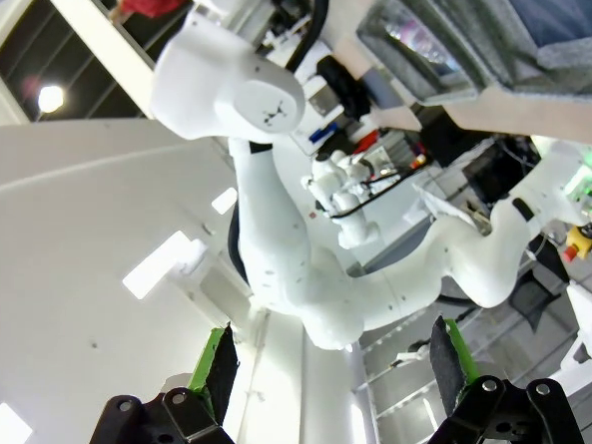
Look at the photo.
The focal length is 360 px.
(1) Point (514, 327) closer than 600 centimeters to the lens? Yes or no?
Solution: Yes.
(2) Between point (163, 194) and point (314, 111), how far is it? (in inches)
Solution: 124.2 inches.
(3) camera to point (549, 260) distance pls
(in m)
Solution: 2.070 meters.
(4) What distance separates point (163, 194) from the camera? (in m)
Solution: 3.237 meters.
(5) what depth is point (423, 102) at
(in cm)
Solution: 72.5 centimeters.
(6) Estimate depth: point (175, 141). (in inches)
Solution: 170.2 inches.
